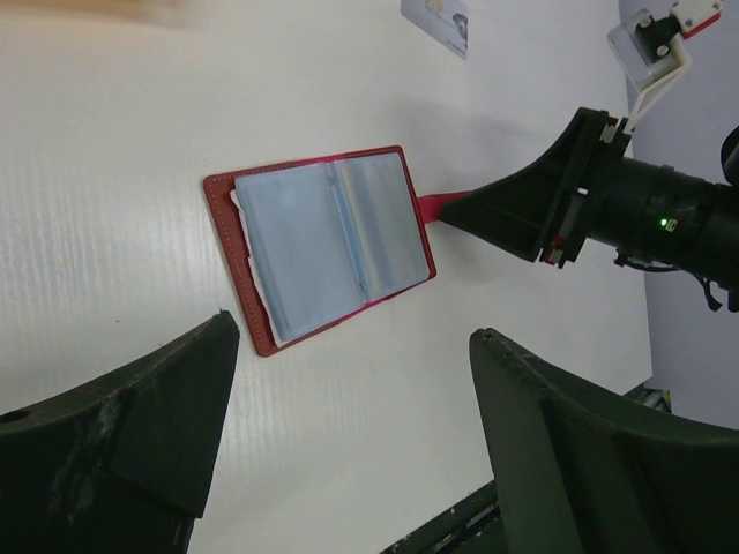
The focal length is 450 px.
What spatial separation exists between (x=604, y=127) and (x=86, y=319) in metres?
0.294

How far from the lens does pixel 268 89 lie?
26.8cm

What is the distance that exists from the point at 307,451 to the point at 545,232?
0.205 m

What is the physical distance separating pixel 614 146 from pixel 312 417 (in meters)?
0.243

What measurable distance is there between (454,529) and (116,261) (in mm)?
318

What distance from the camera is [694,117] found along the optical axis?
66.0 cm

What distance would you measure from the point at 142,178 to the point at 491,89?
33.9cm

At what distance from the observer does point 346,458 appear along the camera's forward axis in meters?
0.290

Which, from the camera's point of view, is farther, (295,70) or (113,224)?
(295,70)

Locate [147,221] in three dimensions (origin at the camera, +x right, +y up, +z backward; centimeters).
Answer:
(-10.9, 3.0, -21.8)

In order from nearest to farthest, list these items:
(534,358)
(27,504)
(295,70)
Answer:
(27,504)
(534,358)
(295,70)

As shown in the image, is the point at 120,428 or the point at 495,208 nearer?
the point at 120,428

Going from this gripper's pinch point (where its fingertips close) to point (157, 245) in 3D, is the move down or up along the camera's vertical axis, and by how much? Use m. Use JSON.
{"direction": "up", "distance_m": 0.037}

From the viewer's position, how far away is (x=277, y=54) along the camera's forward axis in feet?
0.897

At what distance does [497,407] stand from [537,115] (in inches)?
17.92

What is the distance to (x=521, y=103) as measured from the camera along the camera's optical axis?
1.542 feet

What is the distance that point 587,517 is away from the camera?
70 mm

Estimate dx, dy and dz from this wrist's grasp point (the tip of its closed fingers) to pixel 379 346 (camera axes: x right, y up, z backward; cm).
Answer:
(1.1, -2.6, -16.5)

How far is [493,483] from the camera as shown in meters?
0.401

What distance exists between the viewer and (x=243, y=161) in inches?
10.00

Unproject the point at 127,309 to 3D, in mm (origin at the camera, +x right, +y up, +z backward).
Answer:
(-115, -13, -210)

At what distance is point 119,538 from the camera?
3.21 inches

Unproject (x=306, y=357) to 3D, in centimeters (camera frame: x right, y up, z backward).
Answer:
(-4.0, -4.5, -27.4)

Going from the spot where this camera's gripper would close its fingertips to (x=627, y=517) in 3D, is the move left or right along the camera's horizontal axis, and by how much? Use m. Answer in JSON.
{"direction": "right", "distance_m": 0.041}

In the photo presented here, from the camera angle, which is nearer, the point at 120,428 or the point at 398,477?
the point at 120,428

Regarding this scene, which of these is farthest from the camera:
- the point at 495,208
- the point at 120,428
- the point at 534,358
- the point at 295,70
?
the point at 495,208

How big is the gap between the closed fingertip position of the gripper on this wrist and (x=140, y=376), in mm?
68
